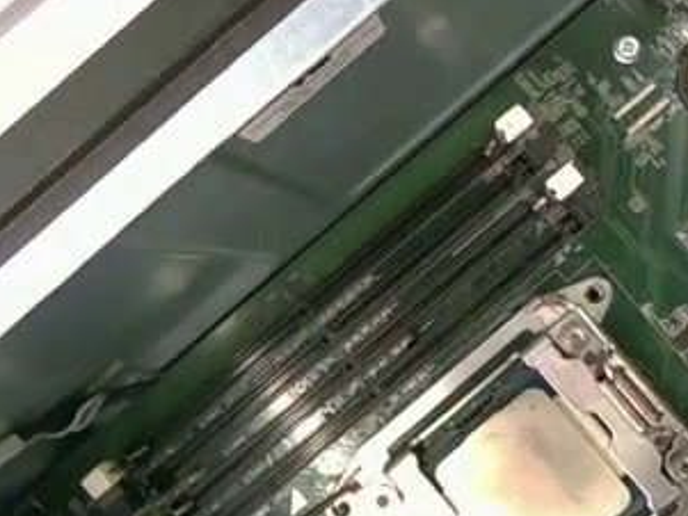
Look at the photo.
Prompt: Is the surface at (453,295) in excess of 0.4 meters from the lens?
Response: no

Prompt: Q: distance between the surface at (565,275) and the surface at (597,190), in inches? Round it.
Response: 1 inch

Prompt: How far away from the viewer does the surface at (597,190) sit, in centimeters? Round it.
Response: 25 centimeters

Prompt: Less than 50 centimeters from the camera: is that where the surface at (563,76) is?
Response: yes

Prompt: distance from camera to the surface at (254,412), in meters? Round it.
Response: 0.26 meters

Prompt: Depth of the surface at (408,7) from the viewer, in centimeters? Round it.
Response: 15 centimeters

